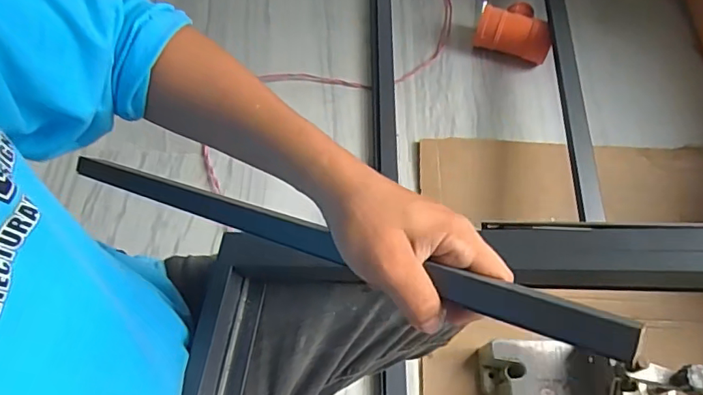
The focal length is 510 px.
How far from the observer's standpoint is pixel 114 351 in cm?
31.3

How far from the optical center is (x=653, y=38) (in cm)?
116.4

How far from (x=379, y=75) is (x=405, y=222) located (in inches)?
34.42

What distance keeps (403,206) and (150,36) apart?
0.213 metres

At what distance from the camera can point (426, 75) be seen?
112.2cm

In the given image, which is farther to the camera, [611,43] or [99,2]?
[611,43]

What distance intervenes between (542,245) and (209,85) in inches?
10.82

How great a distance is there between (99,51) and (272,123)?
0.118 meters

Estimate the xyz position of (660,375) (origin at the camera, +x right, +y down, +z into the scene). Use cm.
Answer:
(39.9, 22.9, 65.4)

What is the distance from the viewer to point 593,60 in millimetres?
1234

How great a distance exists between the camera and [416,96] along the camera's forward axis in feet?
3.638

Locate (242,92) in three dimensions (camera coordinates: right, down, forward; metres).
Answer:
(-0.074, -0.071, 0.343)

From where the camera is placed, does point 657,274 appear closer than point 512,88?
Yes

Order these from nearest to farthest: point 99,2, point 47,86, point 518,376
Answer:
1. point 47,86
2. point 99,2
3. point 518,376

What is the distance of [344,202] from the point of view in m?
0.305

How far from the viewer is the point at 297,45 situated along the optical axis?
1.214 meters

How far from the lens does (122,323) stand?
325 mm

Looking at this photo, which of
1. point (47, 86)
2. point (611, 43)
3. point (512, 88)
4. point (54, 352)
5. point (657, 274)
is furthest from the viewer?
point (611, 43)

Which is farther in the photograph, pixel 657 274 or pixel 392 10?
pixel 392 10

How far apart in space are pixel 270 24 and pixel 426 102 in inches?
17.59

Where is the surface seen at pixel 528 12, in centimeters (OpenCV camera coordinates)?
(39.3, -41.1, 112.6)

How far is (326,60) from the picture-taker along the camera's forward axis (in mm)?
1171

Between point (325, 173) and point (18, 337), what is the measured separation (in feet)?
0.588
